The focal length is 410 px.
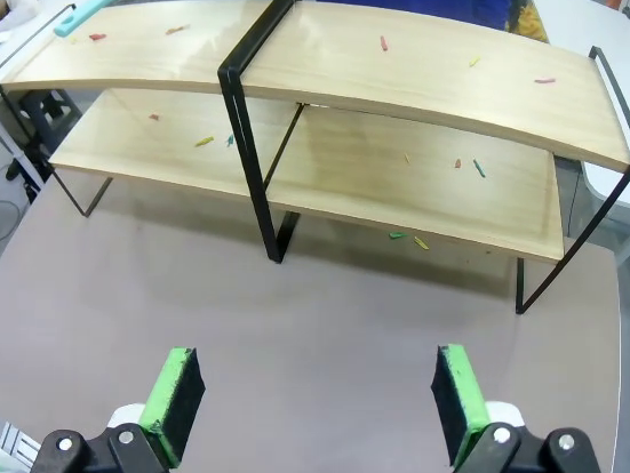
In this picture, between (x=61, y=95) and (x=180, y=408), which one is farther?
(x=61, y=95)

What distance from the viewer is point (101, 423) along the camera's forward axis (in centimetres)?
52.5

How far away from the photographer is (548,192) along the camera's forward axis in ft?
1.70

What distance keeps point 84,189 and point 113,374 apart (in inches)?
16.48

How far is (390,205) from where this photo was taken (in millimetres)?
514

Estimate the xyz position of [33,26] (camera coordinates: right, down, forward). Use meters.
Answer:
(-1.252, -0.946, 1.367)

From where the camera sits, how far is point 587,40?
41.70 inches

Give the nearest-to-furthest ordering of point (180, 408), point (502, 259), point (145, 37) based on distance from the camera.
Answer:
point (180, 408) → point (145, 37) → point (502, 259)

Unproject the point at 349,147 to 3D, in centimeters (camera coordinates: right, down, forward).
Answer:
(4.9, -12.6, 57.5)

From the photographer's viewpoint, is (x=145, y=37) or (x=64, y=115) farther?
(x=64, y=115)

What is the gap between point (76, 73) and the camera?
1.409 ft

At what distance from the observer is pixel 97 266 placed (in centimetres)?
67.3

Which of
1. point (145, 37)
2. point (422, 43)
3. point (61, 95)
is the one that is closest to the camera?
point (422, 43)

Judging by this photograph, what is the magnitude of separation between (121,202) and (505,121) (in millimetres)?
689

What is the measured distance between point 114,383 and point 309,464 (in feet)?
1.05

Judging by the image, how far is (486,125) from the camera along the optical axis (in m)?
0.34

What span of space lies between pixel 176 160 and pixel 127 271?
0.23 m

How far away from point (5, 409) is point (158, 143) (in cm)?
54.0

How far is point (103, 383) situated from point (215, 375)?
0.19 metres

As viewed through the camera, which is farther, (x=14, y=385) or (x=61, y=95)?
(x=61, y=95)

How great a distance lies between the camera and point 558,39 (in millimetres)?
1047

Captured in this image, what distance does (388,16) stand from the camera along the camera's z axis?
0.44 meters

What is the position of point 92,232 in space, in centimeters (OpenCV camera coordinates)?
(-42.9, -0.9, 71.6)
